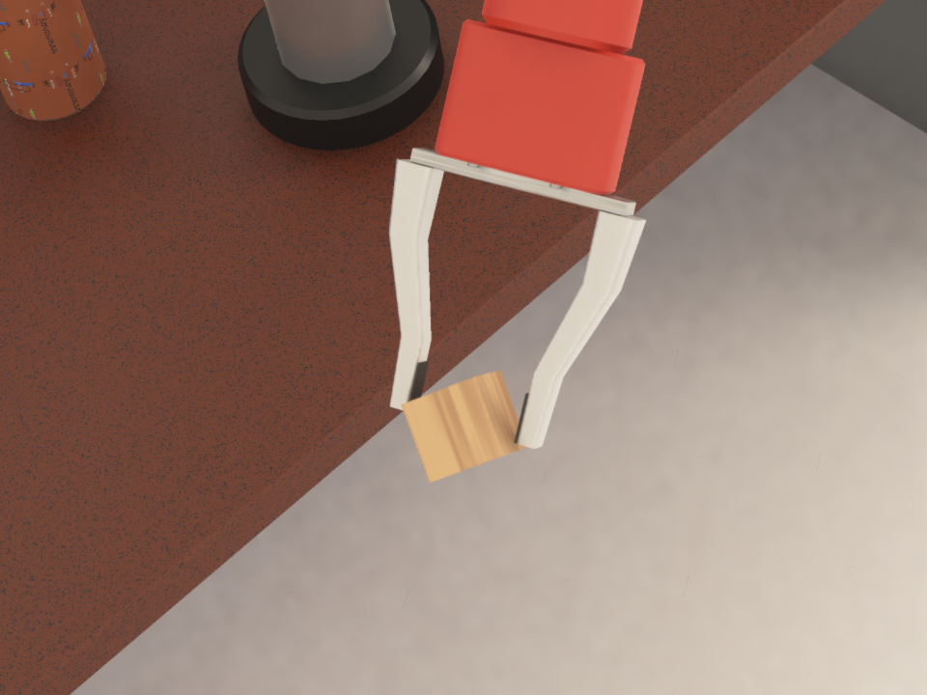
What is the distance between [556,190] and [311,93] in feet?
1.616

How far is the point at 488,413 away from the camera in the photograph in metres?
0.830

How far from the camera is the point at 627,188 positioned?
1.263 meters

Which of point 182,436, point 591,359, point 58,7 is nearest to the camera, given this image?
point 182,436

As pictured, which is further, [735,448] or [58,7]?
[735,448]

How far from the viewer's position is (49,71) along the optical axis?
1318 mm

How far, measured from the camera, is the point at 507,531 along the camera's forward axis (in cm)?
185.1

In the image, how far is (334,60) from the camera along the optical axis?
127.9cm

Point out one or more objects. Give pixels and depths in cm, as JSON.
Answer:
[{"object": "block", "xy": [463, 425], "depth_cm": 83.2}]

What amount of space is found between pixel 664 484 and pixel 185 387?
2.390 ft

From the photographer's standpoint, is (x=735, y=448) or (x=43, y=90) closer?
(x=43, y=90)

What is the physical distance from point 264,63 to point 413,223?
49.5 centimetres

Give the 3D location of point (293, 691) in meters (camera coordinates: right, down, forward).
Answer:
(-0.141, 0.284, 1.786)

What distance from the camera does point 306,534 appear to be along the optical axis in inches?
73.88

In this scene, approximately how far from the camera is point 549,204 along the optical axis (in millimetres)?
1261

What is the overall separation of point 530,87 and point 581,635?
1.025 meters

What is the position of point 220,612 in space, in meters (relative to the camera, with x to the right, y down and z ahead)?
(-0.206, 0.225, 1.841)

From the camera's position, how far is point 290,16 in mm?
1256
